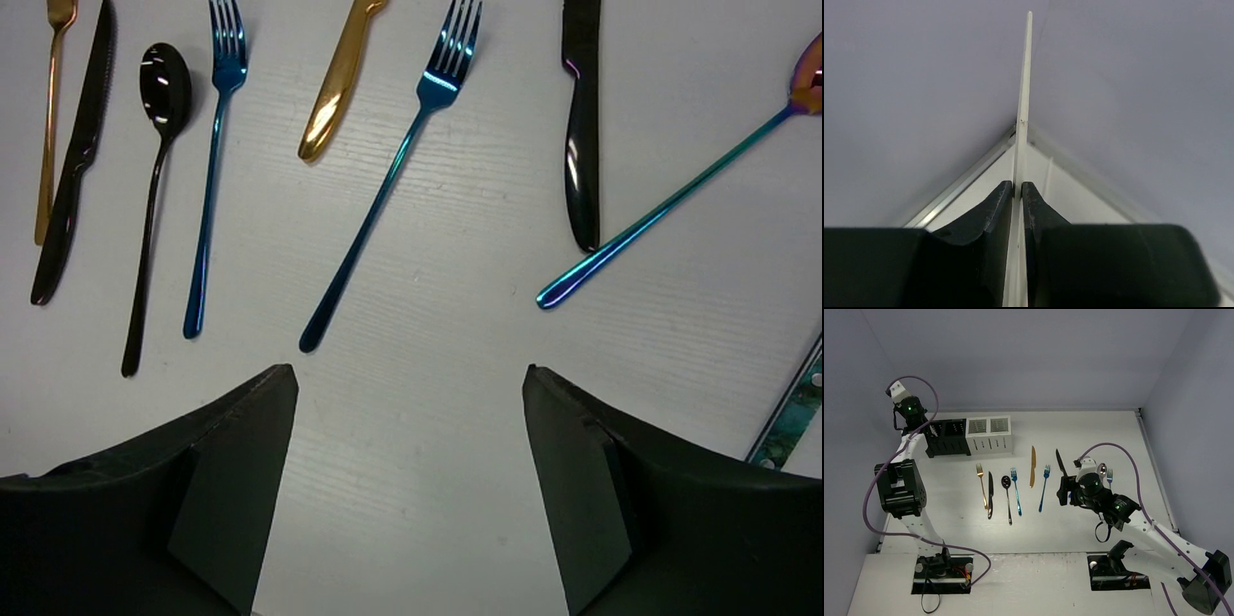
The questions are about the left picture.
Projected onto the approach axis, the distance from the fingertips to the gold knife at (336, 84) comes to 210mm.
Seen from the wrist camera, the black spoon at (151, 198) is offset from the fingertips by 164mm left.
The depth of the blue fork at (214, 166) is 313mm.
Out of the black knife at (77, 161) and the iridescent long-handled spoon at (681, 193), the TCP is closer to the iridescent long-handled spoon.
